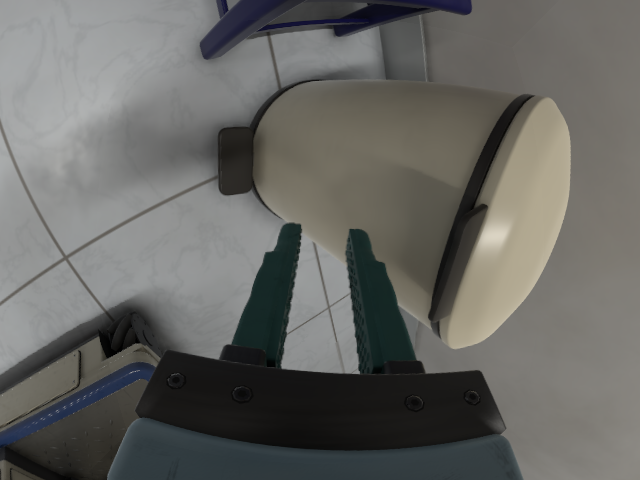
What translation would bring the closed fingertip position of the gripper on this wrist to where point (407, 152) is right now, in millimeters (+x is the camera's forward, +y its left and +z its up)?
(20, -59, 61)

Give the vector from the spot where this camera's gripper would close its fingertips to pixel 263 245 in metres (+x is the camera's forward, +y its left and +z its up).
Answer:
(0.330, 0.103, -0.010)

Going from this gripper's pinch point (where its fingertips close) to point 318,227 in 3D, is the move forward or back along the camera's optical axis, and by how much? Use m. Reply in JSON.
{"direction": "forward", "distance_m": 0.125}

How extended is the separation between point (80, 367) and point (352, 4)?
28.26 inches

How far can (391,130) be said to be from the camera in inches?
7.99

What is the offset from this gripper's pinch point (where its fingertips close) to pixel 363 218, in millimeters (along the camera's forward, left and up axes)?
(55, -32, 16)

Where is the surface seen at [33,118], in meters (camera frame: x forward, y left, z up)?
(0.202, 0.359, 0.152)

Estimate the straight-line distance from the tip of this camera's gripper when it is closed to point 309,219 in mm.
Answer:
137

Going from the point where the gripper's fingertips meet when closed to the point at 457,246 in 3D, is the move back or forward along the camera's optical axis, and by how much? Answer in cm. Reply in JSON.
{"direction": "back", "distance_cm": 3.5}

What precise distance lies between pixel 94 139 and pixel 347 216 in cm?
33.3

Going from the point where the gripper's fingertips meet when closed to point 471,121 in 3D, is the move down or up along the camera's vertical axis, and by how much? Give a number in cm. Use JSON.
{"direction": "up", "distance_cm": 7.9}

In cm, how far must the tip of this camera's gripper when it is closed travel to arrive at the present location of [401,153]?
8.6

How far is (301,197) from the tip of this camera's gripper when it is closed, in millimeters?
138

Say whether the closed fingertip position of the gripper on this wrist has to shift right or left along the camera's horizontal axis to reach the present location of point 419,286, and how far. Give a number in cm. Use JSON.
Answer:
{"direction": "right", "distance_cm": 6.9}

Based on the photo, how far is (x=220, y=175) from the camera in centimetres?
35.7

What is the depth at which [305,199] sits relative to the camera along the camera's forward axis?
0.955ft

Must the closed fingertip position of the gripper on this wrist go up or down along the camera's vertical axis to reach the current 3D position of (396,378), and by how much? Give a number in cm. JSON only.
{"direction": "down", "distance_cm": 3.3}

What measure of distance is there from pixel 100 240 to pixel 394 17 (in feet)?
1.648

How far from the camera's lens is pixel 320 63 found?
16.04 inches

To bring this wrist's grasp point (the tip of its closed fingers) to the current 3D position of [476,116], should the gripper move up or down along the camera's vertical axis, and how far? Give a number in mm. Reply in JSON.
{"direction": "up", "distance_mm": 83}
